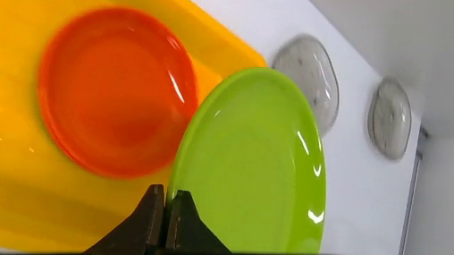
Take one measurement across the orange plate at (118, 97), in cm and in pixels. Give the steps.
Physical size ~ 14.7 cm
Edges: (82, 165), (149, 16)
Size in the image = sqrt((149 - 82)**2 + (165 - 16)**2) = 163 px
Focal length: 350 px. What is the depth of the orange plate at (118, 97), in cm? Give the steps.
Depth = focal length * physical size / size in the image = 350 * 14.7 / 163 = 31.6 cm
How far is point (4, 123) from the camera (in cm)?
28.5
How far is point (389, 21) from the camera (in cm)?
51.7
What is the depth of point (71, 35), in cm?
29.0
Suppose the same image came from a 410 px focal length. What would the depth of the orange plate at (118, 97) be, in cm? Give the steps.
Depth = focal length * physical size / size in the image = 410 * 14.7 / 163 = 37.0 cm
